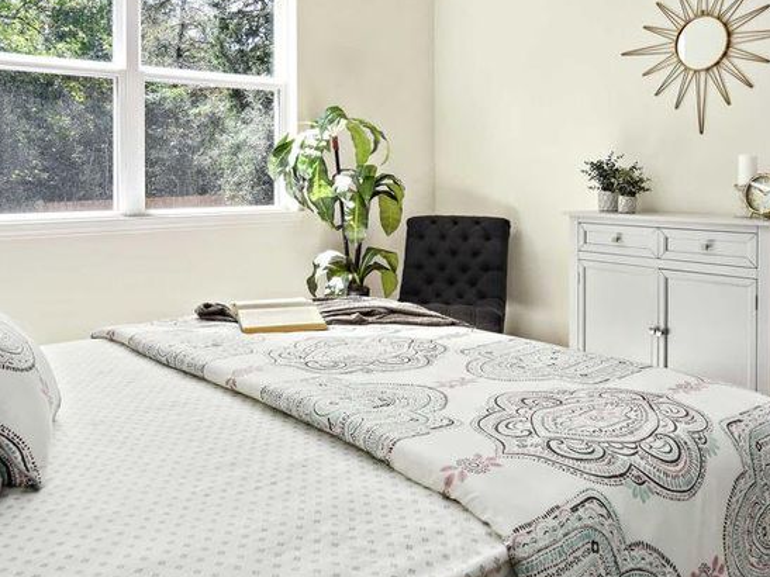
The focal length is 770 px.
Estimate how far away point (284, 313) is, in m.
2.348
